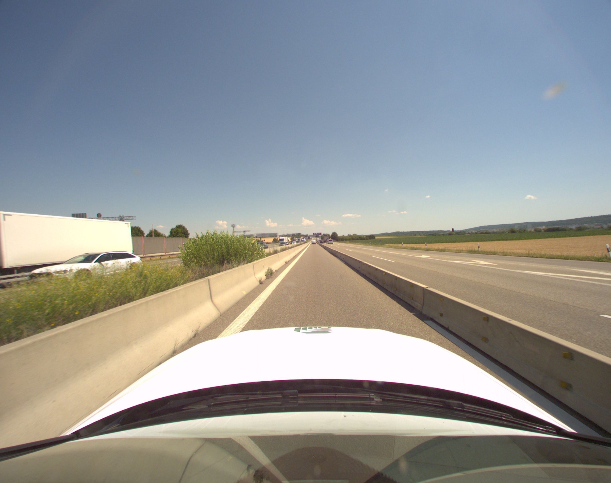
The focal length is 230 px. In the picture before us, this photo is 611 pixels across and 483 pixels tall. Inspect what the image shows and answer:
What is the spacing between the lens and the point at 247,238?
1028 cm

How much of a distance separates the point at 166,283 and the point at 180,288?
0.40m

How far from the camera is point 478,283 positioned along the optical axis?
789cm

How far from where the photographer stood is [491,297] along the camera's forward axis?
6006 millimetres

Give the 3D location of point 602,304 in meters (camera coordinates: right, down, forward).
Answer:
(6.60, 1.44, 5.16)

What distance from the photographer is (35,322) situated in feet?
8.23

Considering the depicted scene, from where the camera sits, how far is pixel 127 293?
2988 millimetres

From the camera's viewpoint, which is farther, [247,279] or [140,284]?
[247,279]

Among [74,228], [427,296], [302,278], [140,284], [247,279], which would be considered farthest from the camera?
[74,228]

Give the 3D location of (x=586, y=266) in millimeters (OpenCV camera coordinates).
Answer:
(14801, 1382, 12235)

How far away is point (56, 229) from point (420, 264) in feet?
69.5

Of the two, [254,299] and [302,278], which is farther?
[302,278]

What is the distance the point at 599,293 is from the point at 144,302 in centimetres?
1064

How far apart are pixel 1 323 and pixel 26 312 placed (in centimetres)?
20

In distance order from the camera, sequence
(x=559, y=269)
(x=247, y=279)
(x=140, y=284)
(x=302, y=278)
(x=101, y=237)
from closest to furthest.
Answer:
(x=140, y=284) → (x=247, y=279) → (x=302, y=278) → (x=559, y=269) → (x=101, y=237)

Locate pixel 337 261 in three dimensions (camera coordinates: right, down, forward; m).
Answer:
(2.05, 1.58, 17.02)

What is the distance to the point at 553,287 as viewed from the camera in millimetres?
7168

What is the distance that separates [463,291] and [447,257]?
1442cm

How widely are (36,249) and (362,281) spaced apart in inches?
638

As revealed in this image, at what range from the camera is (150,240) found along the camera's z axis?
4221cm

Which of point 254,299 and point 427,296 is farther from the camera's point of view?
point 254,299

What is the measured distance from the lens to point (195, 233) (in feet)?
31.9

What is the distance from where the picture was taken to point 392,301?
5750mm
